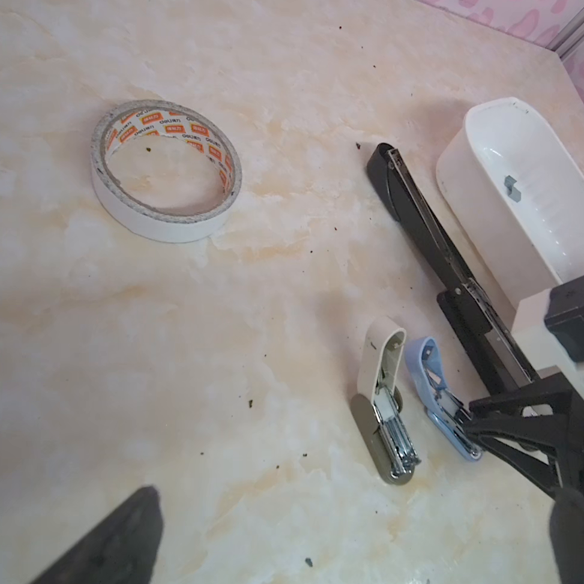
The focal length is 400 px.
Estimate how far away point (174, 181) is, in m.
0.29
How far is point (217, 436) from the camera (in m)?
0.24
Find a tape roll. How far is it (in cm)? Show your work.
Pixel: (133, 119)
Opposite edges: (140, 234), (186, 108)
Apparent span = √((186 - 140)² + (234 - 108)²) = 134 px
Real span ≈ 9.3 cm
Distance = focal length × real span / apparent span = 400 × 9.3 / 134 = 27.8 cm
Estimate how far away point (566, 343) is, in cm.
19.9
